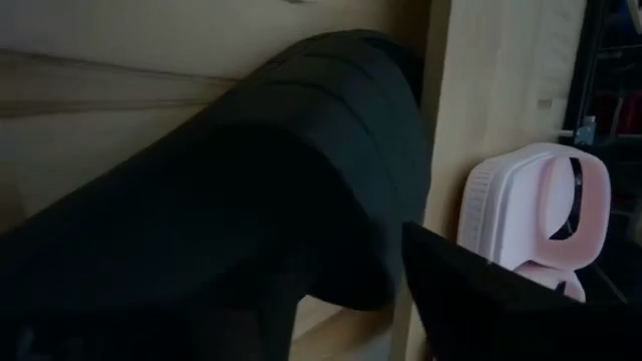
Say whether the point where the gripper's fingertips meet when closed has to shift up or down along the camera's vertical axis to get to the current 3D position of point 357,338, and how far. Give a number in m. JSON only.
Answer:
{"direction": "down", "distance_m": 0.097}

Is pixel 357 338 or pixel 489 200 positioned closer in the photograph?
pixel 489 200

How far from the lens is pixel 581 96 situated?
566 mm

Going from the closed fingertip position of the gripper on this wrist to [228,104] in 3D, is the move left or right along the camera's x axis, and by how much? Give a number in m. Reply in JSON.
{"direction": "left", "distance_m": 0.042}

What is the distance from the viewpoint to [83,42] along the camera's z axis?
0.100 m

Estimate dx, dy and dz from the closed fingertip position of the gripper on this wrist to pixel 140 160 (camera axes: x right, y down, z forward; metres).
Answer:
(-0.073, -0.027, 0.001)

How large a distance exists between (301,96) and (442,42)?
0.350 ft

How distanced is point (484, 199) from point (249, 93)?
15.3cm

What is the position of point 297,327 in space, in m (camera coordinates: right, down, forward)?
(-0.016, 0.088, 0.199)

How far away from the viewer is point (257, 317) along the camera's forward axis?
58 mm

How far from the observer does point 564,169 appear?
11.31 inches

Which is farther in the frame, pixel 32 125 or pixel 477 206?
pixel 477 206

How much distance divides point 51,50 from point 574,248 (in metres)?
0.339

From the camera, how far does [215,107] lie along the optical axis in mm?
116

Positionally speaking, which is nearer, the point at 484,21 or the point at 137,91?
the point at 137,91

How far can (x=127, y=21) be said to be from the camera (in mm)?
107

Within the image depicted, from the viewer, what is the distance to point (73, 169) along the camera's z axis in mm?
105

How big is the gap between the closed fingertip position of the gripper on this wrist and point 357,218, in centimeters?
1.0

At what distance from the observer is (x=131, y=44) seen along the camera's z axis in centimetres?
11.0

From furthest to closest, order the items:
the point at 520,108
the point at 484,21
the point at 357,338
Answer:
1. the point at 520,108
2. the point at 357,338
3. the point at 484,21

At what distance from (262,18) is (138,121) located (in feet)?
0.227

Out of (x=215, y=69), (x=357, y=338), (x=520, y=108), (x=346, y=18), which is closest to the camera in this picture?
(x=215, y=69)

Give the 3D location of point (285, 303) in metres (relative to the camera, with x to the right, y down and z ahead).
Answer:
(-0.009, 0.029, 0.079)

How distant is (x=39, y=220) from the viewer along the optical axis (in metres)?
0.096

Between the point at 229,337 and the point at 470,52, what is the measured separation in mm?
202

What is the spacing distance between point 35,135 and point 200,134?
48 millimetres

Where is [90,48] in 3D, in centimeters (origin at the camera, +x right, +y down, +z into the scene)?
(-7.4, -4.3, 10.2)
